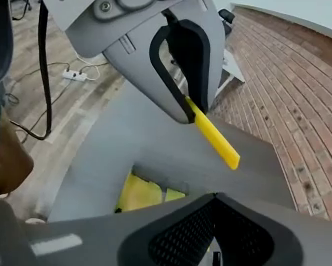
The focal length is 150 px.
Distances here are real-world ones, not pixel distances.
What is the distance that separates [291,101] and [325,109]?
229mm

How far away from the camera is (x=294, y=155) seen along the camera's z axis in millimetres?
555

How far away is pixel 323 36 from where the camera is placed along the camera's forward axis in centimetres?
47.7

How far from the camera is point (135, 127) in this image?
0.439 m

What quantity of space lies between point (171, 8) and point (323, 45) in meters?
1.058

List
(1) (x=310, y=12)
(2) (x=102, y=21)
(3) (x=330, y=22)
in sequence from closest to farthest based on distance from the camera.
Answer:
1. (2) (x=102, y=21)
2. (3) (x=330, y=22)
3. (1) (x=310, y=12)

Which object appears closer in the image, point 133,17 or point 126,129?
point 133,17

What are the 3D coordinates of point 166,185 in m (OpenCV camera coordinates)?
(-0.002, 0.125, 0.364)

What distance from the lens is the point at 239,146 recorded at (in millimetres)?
574

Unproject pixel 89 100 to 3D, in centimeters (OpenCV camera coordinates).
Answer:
(-66.8, -26.4, 132.0)

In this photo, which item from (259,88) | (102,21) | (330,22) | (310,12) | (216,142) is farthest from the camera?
(259,88)

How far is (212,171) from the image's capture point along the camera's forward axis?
17.77 inches

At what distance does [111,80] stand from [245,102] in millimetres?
1322

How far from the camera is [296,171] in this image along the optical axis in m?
0.520

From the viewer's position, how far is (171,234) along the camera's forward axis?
2.72 inches

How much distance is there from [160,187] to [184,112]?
0.868 ft

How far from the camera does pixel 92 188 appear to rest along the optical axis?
0.309 metres

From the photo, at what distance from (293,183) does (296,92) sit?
1.732ft

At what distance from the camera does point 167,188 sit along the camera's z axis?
36.3cm

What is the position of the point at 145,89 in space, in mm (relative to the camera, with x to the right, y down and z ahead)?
(-16, -31, 112)

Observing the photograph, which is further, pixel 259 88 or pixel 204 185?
pixel 259 88

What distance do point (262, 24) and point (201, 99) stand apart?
6.143ft

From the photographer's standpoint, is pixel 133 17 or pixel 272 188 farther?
pixel 272 188
